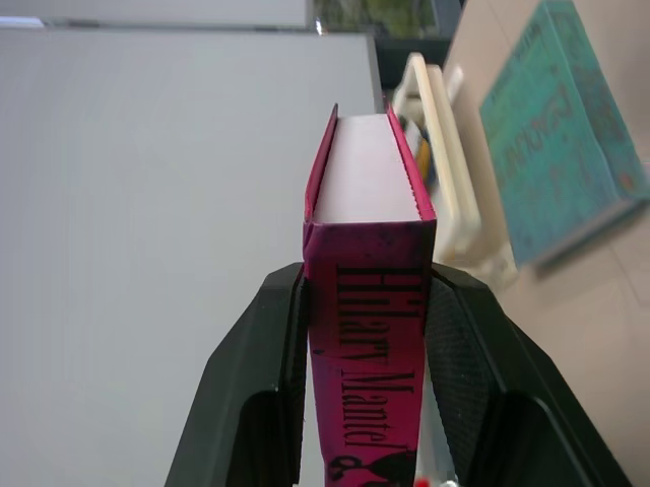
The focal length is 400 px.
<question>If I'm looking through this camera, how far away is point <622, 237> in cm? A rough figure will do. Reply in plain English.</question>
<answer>Roughly 35 cm.</answer>
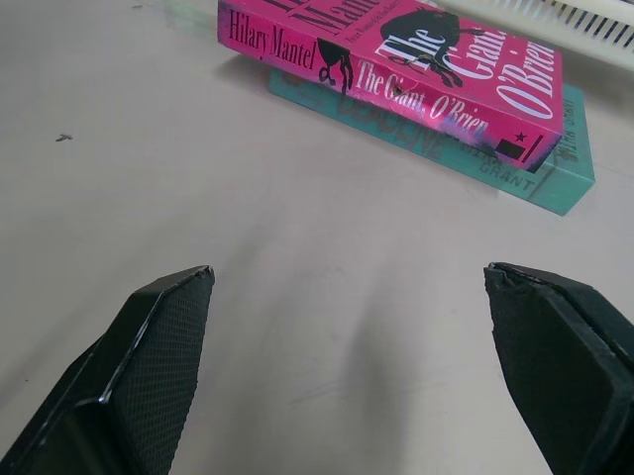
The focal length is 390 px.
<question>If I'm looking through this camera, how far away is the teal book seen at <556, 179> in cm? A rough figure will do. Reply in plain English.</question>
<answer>Roughly 29 cm.</answer>
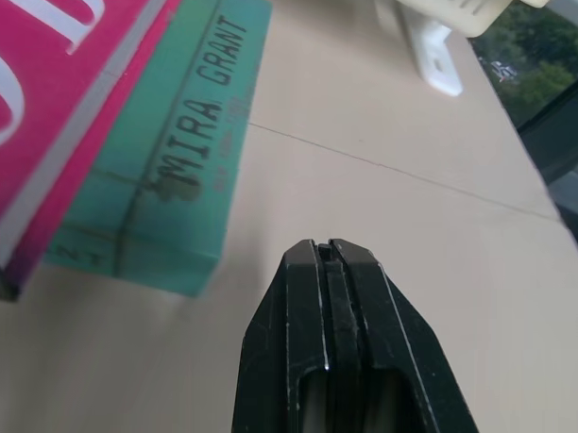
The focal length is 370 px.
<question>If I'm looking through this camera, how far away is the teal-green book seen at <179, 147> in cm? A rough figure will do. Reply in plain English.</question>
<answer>Roughly 14 cm.</answer>
